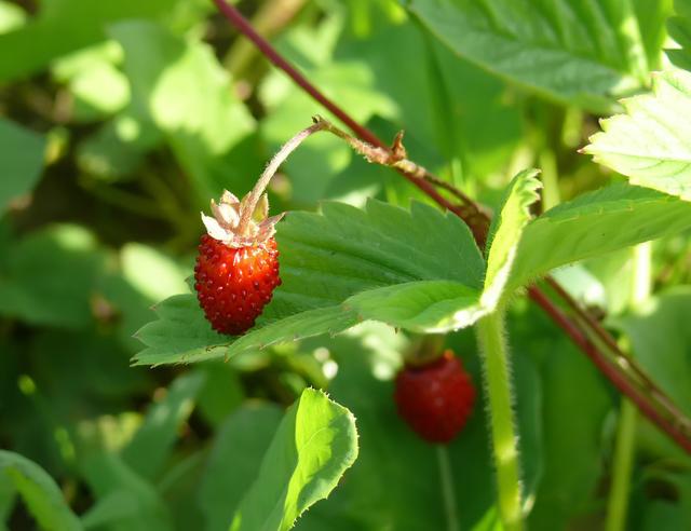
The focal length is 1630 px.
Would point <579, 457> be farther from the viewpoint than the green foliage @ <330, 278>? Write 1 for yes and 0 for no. 1
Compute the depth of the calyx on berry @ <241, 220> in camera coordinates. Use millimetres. It's 190 mm away.
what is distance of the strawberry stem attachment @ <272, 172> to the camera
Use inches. Roughly 7.4 in.
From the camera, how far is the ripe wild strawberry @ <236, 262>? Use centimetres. Maybe 18.7 cm.
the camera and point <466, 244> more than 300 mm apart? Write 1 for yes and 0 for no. 0
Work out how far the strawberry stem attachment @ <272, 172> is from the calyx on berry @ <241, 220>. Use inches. About 0.3 in apart.
